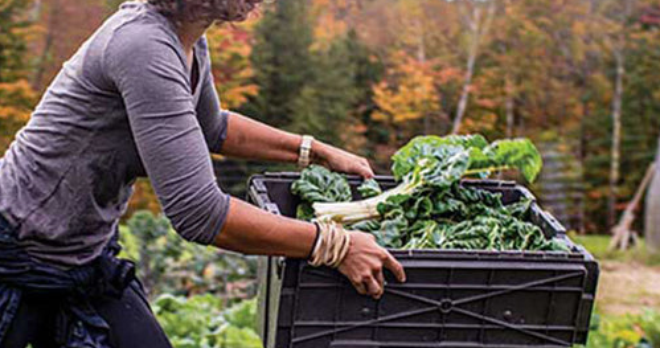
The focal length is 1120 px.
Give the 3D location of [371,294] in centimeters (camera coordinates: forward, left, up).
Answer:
(196, -7, -21)

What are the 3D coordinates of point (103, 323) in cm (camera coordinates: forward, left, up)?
(226, 46, -30)

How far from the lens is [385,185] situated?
8.73ft

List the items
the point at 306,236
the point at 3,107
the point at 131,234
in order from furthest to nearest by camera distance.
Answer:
the point at 3,107
the point at 131,234
the point at 306,236

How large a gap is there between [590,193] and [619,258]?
561 cm

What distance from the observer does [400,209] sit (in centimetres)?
230

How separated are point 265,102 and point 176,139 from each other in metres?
17.1

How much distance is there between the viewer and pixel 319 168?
99.4 inches

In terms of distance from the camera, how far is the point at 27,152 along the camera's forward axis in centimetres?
219

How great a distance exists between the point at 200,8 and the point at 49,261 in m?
0.59

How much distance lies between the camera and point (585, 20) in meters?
21.2

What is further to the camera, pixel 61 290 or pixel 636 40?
pixel 636 40

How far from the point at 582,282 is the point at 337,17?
21.0m

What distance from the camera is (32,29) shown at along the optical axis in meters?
18.3

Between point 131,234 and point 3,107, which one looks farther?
point 3,107

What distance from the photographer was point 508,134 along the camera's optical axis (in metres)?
20.6

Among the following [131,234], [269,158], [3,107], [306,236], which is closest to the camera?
[306,236]

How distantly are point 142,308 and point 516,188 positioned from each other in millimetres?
858

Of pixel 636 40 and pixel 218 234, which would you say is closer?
pixel 218 234

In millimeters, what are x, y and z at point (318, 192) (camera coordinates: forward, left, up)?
(2444, 27, -40)

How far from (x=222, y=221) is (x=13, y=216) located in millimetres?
474

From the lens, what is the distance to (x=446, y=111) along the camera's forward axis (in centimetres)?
2150

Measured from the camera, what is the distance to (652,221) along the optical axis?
15454mm
